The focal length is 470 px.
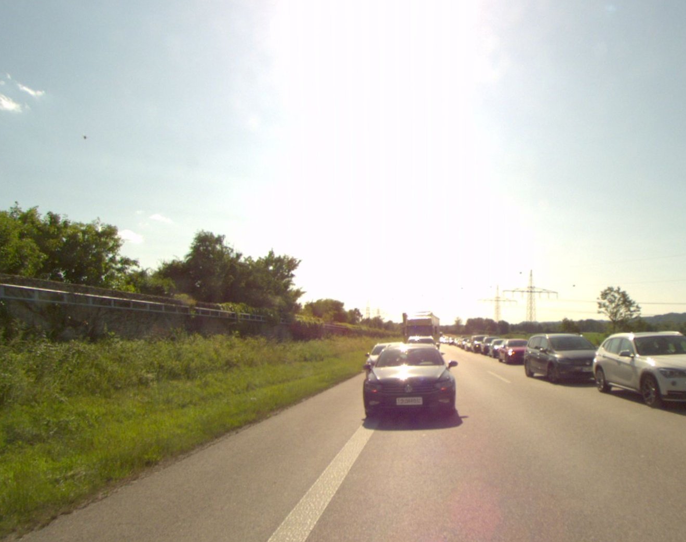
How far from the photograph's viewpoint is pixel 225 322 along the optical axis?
2120 cm

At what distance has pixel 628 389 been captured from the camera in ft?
31.0

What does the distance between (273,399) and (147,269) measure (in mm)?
13836

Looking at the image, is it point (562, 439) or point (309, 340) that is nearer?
point (562, 439)

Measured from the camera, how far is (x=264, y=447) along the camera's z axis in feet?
25.0

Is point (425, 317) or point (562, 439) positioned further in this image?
point (425, 317)

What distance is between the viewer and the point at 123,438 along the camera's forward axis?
28.2 feet

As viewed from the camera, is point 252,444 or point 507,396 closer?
point 252,444

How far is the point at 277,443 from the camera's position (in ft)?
26.0

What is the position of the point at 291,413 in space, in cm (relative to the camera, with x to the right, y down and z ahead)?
(-116, 342, 1127)

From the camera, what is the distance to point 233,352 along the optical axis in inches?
760

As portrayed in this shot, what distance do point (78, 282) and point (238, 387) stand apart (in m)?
5.42

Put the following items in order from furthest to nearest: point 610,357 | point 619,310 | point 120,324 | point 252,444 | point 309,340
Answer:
point 619,310 → point 309,340 → point 120,324 → point 610,357 → point 252,444

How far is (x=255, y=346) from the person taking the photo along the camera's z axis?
21950 millimetres

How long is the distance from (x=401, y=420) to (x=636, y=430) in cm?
442

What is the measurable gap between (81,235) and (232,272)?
1068 cm

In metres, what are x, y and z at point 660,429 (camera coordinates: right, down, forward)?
(5.35, 2.61, 6.91)

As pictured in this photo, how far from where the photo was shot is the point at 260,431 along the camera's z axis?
9052 millimetres

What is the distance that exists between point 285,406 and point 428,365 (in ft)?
12.7

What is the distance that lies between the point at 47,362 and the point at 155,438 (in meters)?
3.31

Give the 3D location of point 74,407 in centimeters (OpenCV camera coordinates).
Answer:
(-516, 274, 997)

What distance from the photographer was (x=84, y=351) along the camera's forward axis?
12.1 metres

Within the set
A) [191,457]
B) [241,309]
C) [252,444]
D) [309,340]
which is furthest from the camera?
[309,340]
